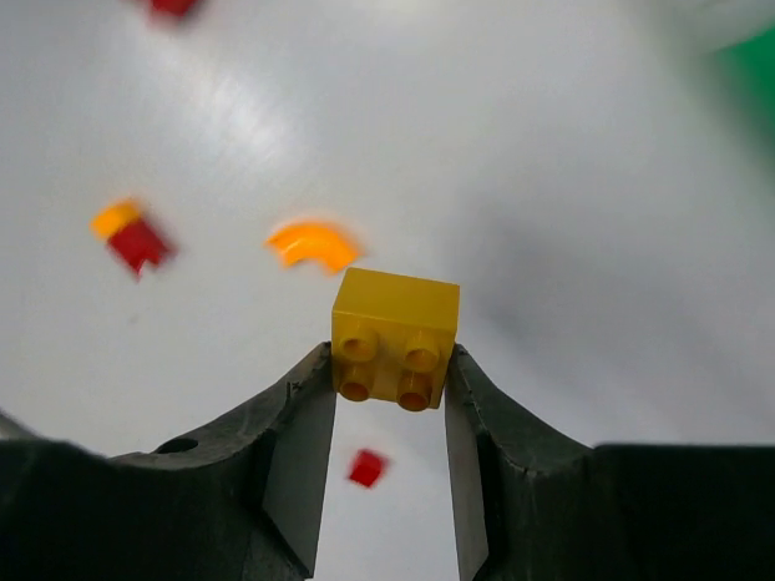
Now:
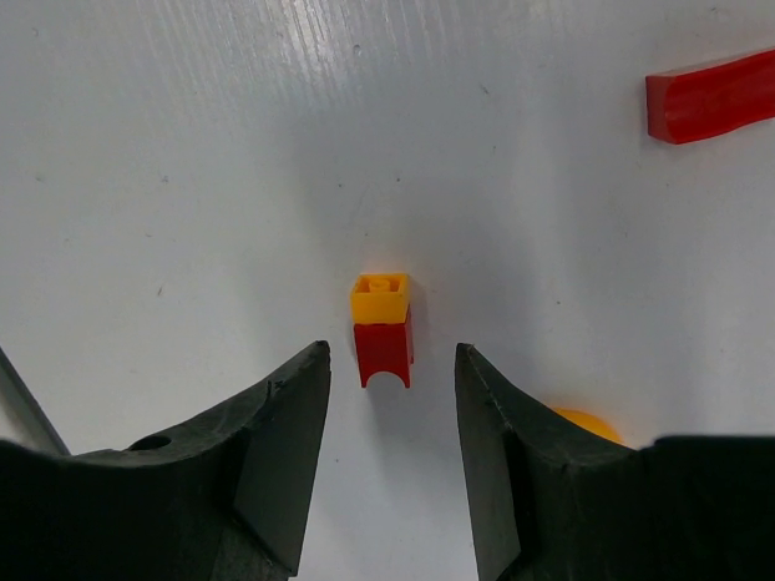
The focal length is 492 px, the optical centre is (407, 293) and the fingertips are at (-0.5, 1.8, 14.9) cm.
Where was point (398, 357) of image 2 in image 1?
[149, 243]
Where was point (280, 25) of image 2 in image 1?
out of view
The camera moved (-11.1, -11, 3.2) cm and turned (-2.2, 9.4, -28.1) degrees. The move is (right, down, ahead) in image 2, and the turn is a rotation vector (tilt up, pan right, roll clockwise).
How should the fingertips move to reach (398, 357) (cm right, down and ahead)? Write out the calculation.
Match in image 1: (149, 243)
Lens distortion: small
Without the rotation = (149, 243) rotated by (2.2, -9.4, 28.1) degrees = (103, 69)
Parallax in x = 103 - 398 = -295 px
Pixels from centre = 103 - 407 = -304 px
Depth = (focal length * move right - pixels from centre * move ahead) / parallax = (492 * (-11.1) - (-304) * 3.2) / (-295) = (-5461.2 - (-972.8)) / (-295) = -4488.4 / (-295) = 15.2 cm
Right of the camera = (x - centre x) * depth / focal length = (398 - 407) * 15.2 / 492 = -0.3 cm
Down from the camera = (y - centre y) * depth / focal length = (357 - 293) * 15.2 / 492 = 2.0 cm
From the fingertips = (right, down, depth) - fingertips = (-0.3, 2.0, 15.2) - (-0.5, 1.8, 14.9) = (0.2, 0.2, 0.3) cm
Is that point where the fingertips would close? yes
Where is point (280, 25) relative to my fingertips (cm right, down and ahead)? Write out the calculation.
Match in image 1: out of view, so can't triangulate
Estimated depth ~ 13.1 cm
Right of the camera = (x - centre x) * depth / focal length = (280 - 407) * 13.1 / 492 = -3.4 cm
Down from the camera = (y - centre y) * depth / focal length = (25 - 293) * 13.1 / 492 = -7.1 cm
From the fingertips = (right, down, depth) - fingertips = (-3.4, -7.1, 13.1) - (-0.5, 1.8, 14.9) = (-2.9, -8.9, -1.8) cm
Is that point where the fingertips would close? no
